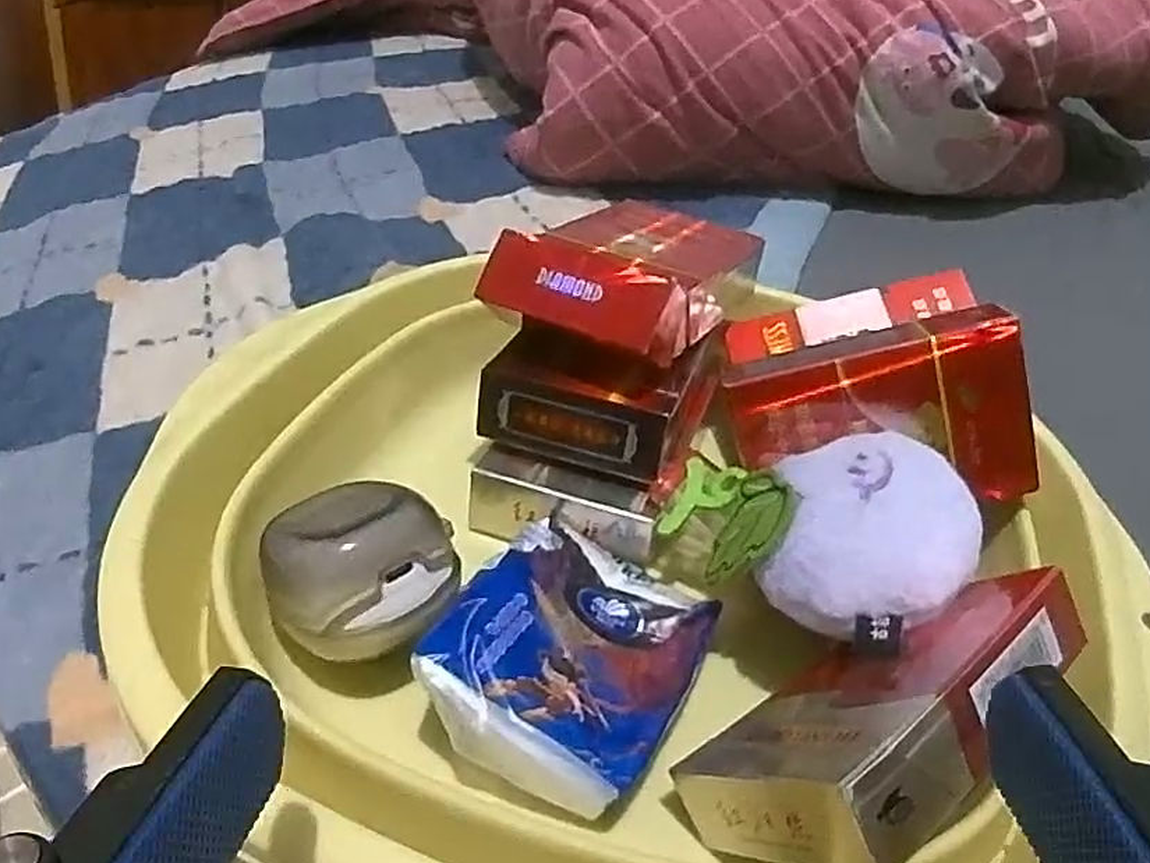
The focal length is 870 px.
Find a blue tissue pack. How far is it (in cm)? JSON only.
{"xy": [566, 671], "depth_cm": 19.1}
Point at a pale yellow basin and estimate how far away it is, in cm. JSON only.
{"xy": [162, 478], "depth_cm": 20.9}
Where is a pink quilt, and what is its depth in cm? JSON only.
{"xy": [792, 29], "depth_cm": 46.2}
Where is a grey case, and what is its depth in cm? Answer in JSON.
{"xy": [358, 569], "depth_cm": 19.3}
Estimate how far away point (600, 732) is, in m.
0.183
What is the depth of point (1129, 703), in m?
0.170
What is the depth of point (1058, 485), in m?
0.235
